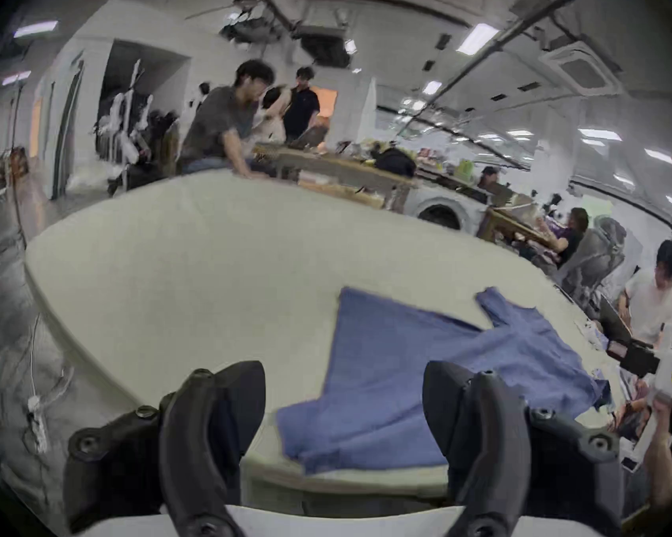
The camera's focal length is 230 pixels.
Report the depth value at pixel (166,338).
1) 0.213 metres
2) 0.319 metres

1

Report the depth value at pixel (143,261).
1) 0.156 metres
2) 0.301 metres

2

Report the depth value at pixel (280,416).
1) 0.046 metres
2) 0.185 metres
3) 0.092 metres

2

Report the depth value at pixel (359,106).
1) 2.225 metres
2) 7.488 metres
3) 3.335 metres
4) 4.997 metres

4

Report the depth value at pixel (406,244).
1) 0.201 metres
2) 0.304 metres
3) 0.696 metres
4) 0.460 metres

3

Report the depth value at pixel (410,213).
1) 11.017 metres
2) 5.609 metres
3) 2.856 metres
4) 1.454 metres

4

